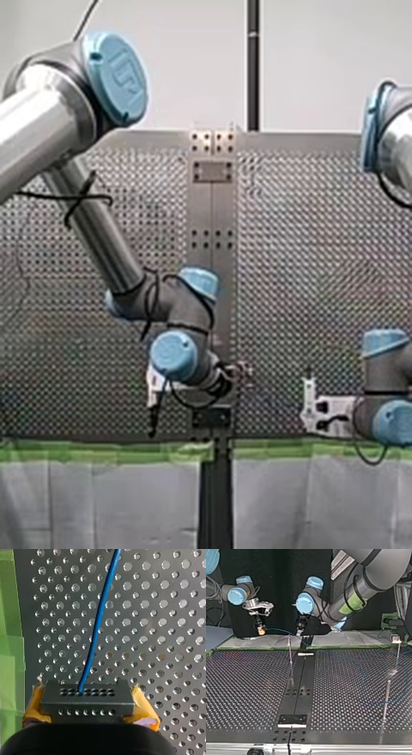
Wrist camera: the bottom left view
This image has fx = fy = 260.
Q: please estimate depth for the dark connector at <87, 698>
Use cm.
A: 10.9cm.
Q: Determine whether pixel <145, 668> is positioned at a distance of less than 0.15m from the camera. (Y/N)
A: N.
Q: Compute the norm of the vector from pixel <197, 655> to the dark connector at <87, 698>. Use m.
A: 0.226m.
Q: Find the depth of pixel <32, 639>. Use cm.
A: 32.7cm.
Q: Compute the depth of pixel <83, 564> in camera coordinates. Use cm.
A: 29.5cm.
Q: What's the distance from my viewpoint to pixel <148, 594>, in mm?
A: 292mm.
